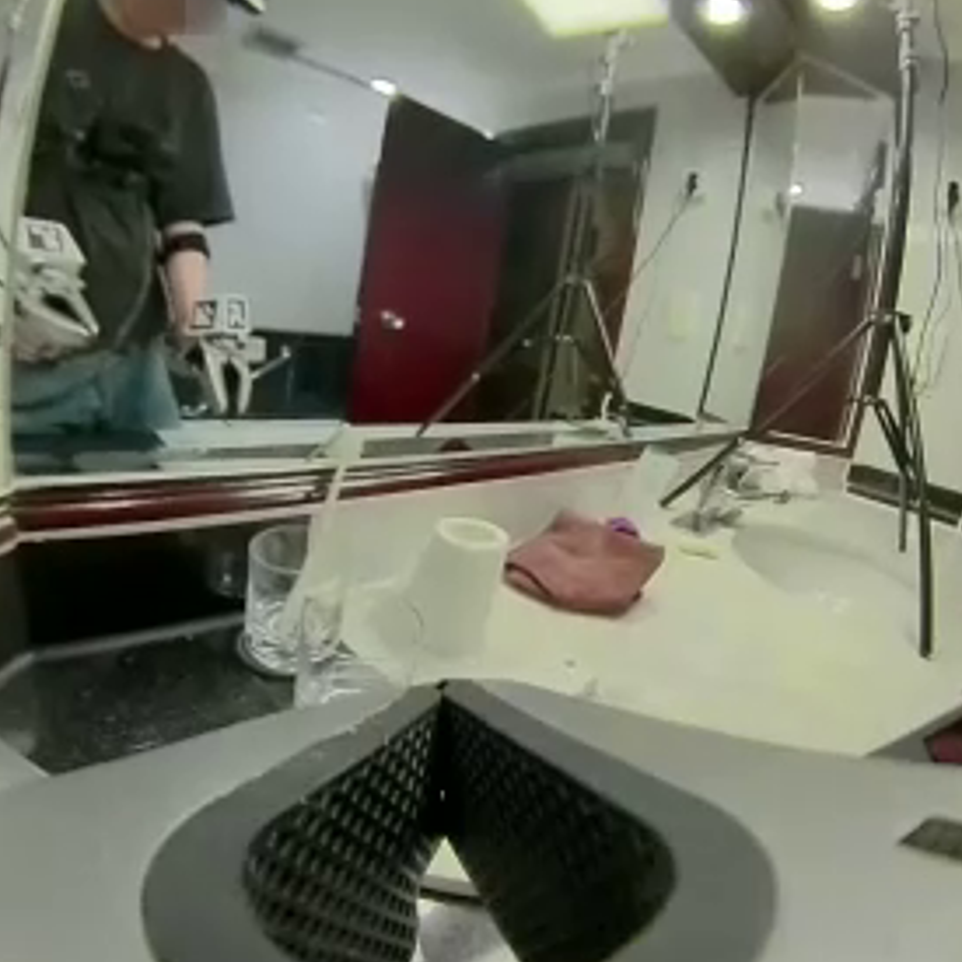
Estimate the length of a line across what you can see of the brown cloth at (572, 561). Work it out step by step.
True size ≈ 14.2 cm
Endpoints: (528, 542), (640, 592)
Size in pixels = √((640 − 528)² + (592 − 542)²) = 123 px
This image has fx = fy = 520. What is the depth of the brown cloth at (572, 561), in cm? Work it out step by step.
Distance from the camera = focal length × true size ÷ size in pixels = 520 × 14.2 ÷ 123 = 60.0 cm
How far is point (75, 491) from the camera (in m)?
0.324
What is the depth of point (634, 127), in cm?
176.1
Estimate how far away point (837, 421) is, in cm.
129.5
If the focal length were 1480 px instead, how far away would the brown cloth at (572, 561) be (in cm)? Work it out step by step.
Distance from the camera = focal length × true size ÷ size in pixels = 1480 × 14.2 ÷ 123 = 170.9 cm
